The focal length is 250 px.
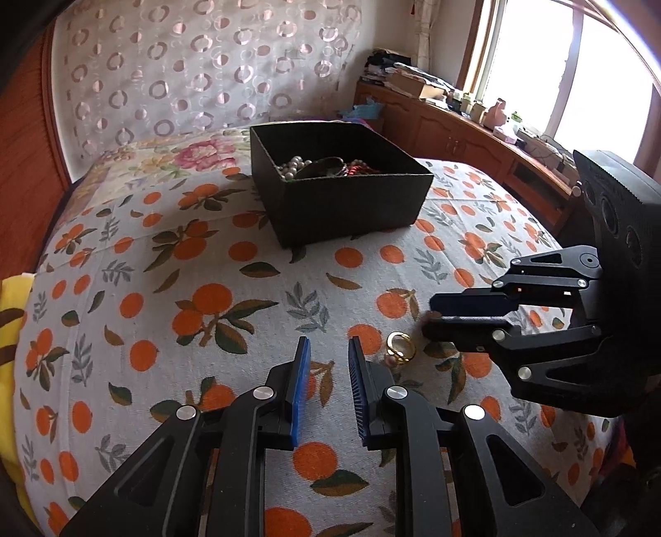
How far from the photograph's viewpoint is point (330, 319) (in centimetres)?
15.4

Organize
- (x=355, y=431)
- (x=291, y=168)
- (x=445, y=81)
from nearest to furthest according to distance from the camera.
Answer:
(x=355, y=431) < (x=291, y=168) < (x=445, y=81)

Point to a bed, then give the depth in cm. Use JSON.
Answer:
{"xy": [174, 289], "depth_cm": 14.9}

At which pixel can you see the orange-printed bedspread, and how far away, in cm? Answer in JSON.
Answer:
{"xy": [231, 298], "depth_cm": 15.3}

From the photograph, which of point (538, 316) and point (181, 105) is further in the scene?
point (181, 105)

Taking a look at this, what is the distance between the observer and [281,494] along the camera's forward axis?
0.087 m

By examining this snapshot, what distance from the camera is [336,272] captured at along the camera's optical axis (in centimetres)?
17.9

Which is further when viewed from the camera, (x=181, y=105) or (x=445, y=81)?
(x=445, y=81)

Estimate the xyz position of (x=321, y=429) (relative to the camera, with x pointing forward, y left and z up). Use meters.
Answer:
(0.112, 0.004, -0.074)

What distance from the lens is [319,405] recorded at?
12.0 cm

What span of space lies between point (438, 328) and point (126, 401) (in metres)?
0.190

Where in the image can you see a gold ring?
(399,349)

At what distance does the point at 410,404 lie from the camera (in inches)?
2.76

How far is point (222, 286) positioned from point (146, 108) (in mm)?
2003

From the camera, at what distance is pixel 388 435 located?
63mm

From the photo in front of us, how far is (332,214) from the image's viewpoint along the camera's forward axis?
0.176 meters

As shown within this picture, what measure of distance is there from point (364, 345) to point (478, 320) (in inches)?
2.70

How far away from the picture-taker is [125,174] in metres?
0.682

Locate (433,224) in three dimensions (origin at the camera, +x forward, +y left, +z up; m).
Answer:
(0.237, -0.104, 0.057)
